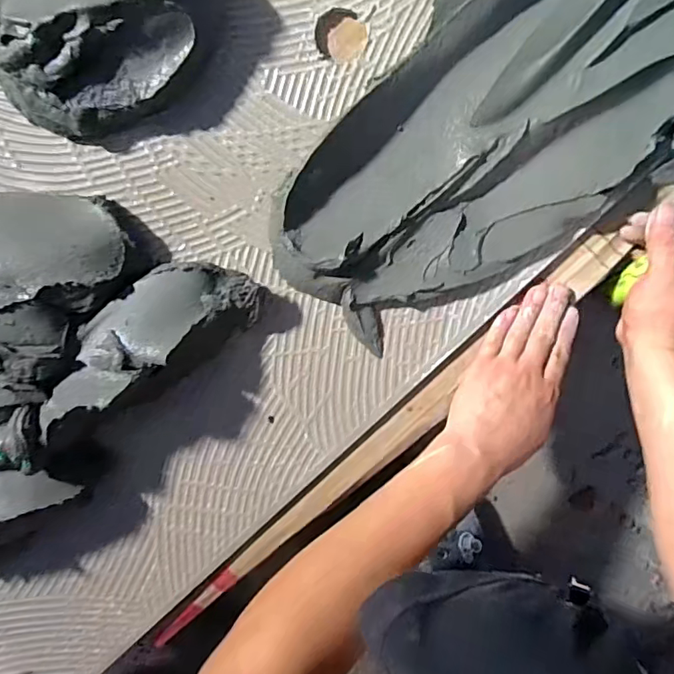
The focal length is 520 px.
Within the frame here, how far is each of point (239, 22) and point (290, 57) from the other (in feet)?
0.161

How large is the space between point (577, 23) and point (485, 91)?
0.302 ft

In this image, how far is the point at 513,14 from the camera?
0.423 meters

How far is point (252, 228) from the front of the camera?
459mm

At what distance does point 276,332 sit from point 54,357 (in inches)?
7.10

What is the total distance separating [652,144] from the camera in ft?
1.437

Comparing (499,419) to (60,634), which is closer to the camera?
(499,419)

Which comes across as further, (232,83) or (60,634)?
(60,634)

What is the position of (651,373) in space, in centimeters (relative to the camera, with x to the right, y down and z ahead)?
(26.9, 3.1, 44.3)

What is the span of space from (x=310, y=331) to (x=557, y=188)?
0.254 m

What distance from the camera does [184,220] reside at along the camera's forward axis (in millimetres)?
457

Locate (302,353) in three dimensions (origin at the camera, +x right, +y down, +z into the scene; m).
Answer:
(-0.031, 0.015, 0.479)

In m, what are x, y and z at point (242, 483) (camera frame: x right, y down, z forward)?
(-0.089, 0.137, 0.497)

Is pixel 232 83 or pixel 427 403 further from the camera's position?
pixel 427 403

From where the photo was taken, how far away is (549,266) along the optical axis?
47.8cm

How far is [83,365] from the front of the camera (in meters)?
0.424

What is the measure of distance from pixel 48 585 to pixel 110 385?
238 mm

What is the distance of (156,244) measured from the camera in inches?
18.14

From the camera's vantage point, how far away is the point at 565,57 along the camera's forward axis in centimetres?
43.5

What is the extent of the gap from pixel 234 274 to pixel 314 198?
9.7 centimetres

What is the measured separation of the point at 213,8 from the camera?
1.326 ft
